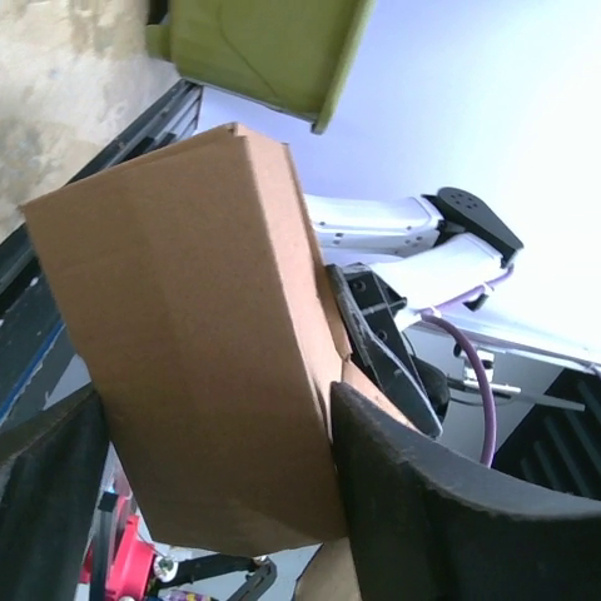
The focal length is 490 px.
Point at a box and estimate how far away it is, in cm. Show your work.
Location: (202, 339)
Opposite edges: (144, 157), (293, 546)
Span in the image = sqrt((293 - 144)^2 + (546 - 157)^2) = 417 px
Physical span: about 10.3 cm
Depth = focal length * physical span / span in the image = 490 * 10.3 / 417 = 12.1 cm
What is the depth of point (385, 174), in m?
0.794
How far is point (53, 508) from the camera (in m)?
0.096
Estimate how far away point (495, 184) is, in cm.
77.3
